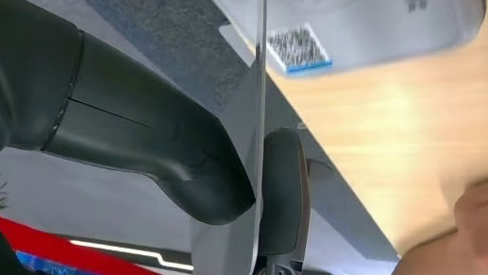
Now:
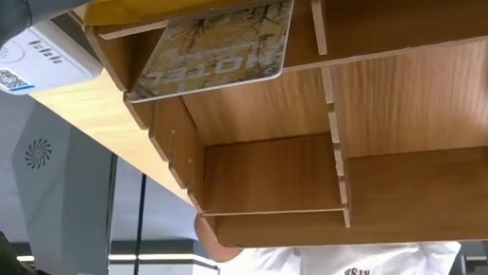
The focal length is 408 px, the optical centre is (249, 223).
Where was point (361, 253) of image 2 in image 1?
out of view
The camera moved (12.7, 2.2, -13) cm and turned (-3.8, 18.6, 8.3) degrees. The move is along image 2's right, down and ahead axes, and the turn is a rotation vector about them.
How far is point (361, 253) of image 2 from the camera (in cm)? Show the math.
Match in image 1: out of view, so can't triangulate
Depth by eye ≈ 96.2 cm
